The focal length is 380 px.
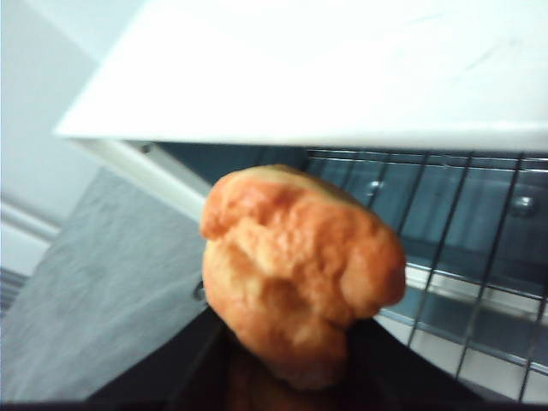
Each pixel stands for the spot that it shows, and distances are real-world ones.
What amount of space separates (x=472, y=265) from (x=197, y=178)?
0.597ft

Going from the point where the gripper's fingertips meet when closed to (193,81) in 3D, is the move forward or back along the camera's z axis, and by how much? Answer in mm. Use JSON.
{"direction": "forward", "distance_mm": 21}

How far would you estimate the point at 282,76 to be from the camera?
0.357 ft

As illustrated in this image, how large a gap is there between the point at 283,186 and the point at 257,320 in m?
0.030

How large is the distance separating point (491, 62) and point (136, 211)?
21.13 inches

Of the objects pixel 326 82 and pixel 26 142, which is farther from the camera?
pixel 26 142

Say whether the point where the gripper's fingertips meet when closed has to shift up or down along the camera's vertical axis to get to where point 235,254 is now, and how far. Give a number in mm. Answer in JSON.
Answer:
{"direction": "up", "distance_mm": 18}

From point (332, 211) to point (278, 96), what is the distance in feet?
0.129

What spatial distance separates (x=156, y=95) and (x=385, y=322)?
0.201 meters

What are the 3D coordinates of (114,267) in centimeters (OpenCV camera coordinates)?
(-21.7, 8.3, 50.6)

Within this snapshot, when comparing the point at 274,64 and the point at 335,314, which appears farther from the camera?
the point at 274,64

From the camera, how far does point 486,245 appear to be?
0.219 metres

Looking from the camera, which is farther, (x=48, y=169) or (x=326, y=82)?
(x=48, y=169)

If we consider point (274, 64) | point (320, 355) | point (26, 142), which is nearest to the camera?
point (320, 355)

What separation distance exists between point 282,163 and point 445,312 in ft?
0.556

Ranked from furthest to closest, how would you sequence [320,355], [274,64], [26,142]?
[26,142], [274,64], [320,355]

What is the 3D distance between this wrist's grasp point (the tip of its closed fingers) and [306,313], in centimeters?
4.3

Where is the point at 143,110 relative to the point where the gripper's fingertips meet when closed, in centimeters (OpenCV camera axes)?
(-5.8, -6.9, 3.6)

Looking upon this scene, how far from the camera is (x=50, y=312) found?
21.55 inches

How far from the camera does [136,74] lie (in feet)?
0.609

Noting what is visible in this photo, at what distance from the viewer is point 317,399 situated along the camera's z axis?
8.9 cm

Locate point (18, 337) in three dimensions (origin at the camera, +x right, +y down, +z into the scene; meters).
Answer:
(-0.386, 0.197, 0.569)

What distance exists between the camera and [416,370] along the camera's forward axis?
74 millimetres

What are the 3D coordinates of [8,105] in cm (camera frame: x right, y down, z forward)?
(-81.3, -29.5, 115.3)

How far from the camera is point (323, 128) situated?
0.094m

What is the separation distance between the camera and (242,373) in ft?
0.296

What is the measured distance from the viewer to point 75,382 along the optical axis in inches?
17.14
